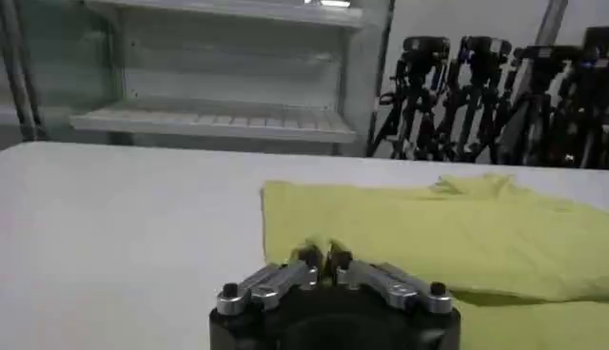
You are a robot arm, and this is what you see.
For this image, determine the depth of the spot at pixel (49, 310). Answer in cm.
22.4 centimetres
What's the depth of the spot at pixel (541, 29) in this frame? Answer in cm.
161.9 centimetres
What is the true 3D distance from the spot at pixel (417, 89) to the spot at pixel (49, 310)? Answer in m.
1.184 metres
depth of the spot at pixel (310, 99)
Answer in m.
1.397 metres
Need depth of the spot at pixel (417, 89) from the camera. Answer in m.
1.155 metres
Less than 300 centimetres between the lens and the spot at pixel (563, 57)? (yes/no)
Yes
